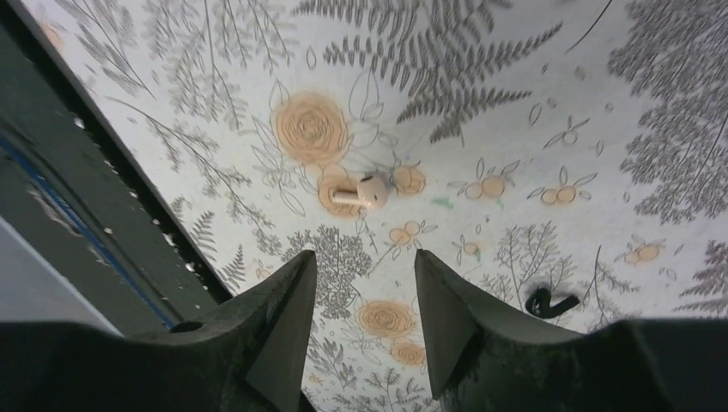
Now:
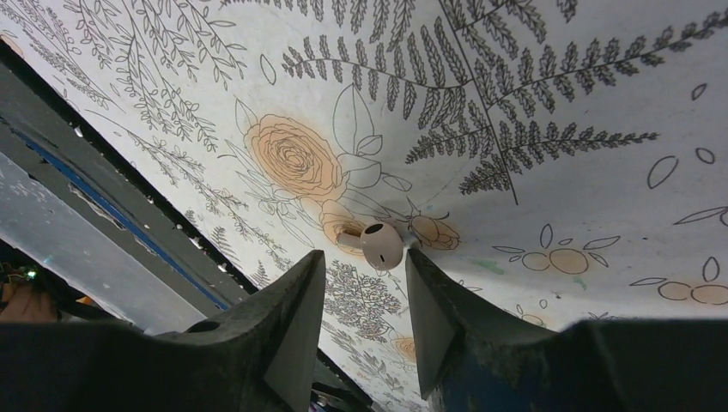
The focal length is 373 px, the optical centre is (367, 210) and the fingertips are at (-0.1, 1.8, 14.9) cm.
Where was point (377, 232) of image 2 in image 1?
[368, 181]
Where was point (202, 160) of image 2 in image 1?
[220, 139]
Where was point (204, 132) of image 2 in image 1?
[234, 111]
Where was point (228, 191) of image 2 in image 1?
[235, 168]
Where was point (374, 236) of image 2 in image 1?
[365, 188]
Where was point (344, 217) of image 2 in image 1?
[340, 177]
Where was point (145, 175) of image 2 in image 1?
[143, 164]
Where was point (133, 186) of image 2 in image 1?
[119, 179]
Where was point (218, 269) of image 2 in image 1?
[184, 270]
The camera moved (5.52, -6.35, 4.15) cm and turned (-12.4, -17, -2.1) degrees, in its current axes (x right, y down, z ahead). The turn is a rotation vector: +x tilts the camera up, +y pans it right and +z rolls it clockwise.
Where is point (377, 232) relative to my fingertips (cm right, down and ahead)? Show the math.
In image 1: (368, 181)
Lens distortion: small
With the camera's turn undone = (368, 181) rotated by (12.4, 17, 2.1) degrees = (488, 95)
Disparity in y = 95 - 232 = -137 px
Pixels from centre = 95 - 210 = -115 px
Depth = (focal length * move down - pixels from centre * move ahead) / disparity = (373 * (-6.35) - (-115) * 4.15) / (-137) = (-2368.55 - (-477.25)) / (-137) = -1891.3 / (-137) = 13.8 cm
Right of the camera = (x - centre x) * depth / focal length = (377 - 367) * 13.8 / 373 = 0.4 cm
Down from the camera = (y - centre y) * depth / focal length = (232 - 210) * 13.8 / 373 = 0.8 cm
From the fingertips = (right, down, depth) - fingertips = (0.4, 0.8, 13.8) - (-0.1, 1.8, 14.9) = (0.5, -1.0, -1.1) cm
Between the fingers? maybe
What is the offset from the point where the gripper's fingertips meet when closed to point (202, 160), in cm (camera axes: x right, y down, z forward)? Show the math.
In image 1: (220, 139)
Lens distortion: small
With the camera's turn undone = (220, 139) rotated by (12.4, 17, 2.1) degrees = (337, 55)
Disparity in x = 337 - 202 = 135 px
Pixels from centre = 337 - 367 = -30 px
Depth = (focal length * move right - pixels from centre * move ahead) / disparity = (373 * 5.52 - (-30) * 4.15) / 135 = (2058.96 - (-124.5)) / 135 = 2183.46 / 135 = 16.2 cm
Right of the camera = (x - centre x) * depth / focal length = (202 - 367) * 16.2 / 373 = -7.2 cm
Down from the camera = (y - centre y) * depth / focal length = (160 - 210) * 16.2 / 373 = -2.2 cm
From the fingertips = (right, down, depth) - fingertips = (-7.2, -2.2, 16.2) - (-0.1, 1.8, 14.9) = (-7.1, -4.0, 1.3) cm
Between the fingers? no
